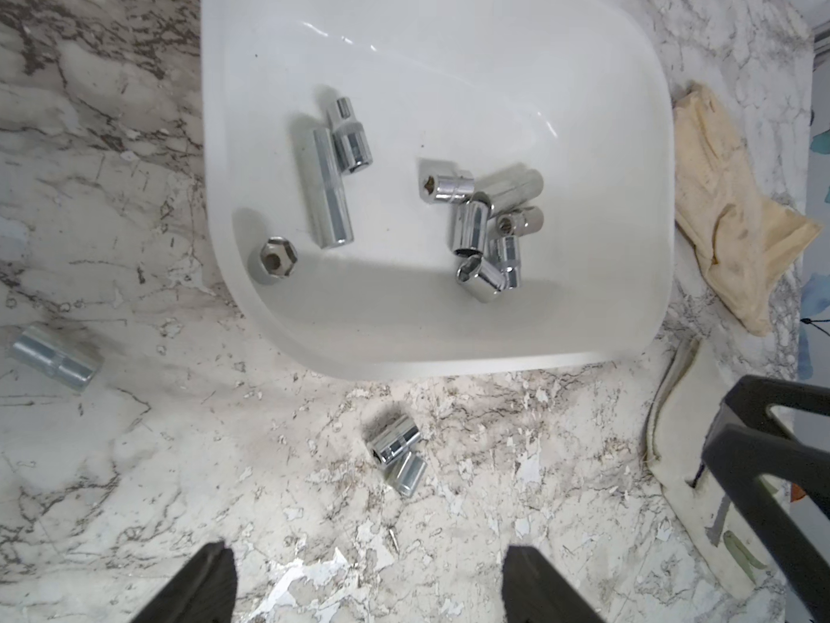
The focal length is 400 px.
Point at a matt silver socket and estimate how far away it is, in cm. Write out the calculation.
Pixel: (473, 212)
Endpoints: (467, 255), (473, 201)
Apparent size = √((473 - 467)² + (255 - 201)²) = 54 px
Real size ≈ 2.8 cm
Depth = focal length · real size / apparent size = 400 · 2.8 / 54 = 20.7 cm
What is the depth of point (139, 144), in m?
0.158
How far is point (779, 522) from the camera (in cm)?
11.7
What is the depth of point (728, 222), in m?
0.373
